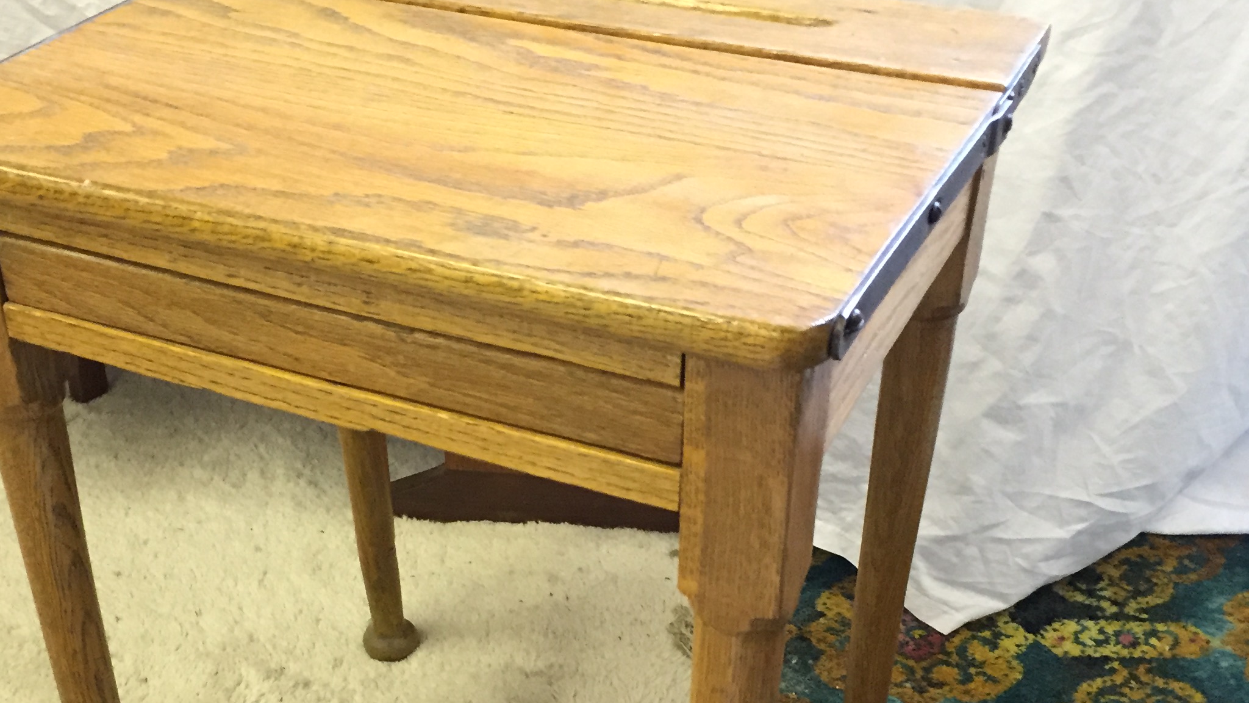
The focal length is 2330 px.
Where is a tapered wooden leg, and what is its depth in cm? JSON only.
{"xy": [731, 694], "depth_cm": 144.3}
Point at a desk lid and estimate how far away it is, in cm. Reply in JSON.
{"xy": [480, 150], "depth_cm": 147.0}
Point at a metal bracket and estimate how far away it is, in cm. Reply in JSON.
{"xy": [928, 211], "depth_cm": 140.9}
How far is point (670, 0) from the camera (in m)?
1.720
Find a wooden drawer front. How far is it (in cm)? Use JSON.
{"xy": [347, 293], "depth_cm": 141.6}
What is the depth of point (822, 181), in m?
1.425
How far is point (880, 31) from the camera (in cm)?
164.6
